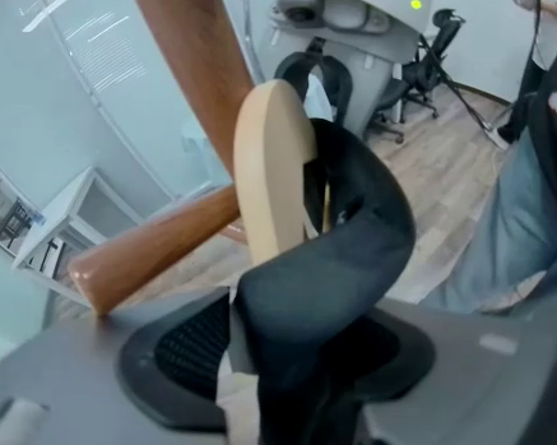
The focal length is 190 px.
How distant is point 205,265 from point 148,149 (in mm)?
1020

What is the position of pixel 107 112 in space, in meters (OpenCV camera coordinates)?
(-1.228, -0.743, 0.956)

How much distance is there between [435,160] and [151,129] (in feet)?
7.235

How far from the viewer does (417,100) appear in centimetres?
147.2

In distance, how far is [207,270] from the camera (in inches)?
49.64

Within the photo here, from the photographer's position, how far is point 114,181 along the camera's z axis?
4.216ft

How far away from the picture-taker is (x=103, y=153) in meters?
1.113

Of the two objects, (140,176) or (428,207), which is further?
(140,176)

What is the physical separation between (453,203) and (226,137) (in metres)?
1.432

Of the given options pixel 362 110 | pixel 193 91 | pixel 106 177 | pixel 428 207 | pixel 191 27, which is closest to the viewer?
pixel 191 27

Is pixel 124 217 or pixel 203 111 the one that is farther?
pixel 124 217

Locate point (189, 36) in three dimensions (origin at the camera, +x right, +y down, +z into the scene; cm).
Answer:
(-3.5, -7.1, 5.0)

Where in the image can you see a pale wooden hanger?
[273, 182]

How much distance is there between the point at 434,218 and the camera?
3.177 ft

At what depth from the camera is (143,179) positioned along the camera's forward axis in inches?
55.32

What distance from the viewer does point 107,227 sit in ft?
4.810

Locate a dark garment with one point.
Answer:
[326,296]

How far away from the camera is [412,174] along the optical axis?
1.187 m

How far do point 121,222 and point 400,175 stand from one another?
7.825ft
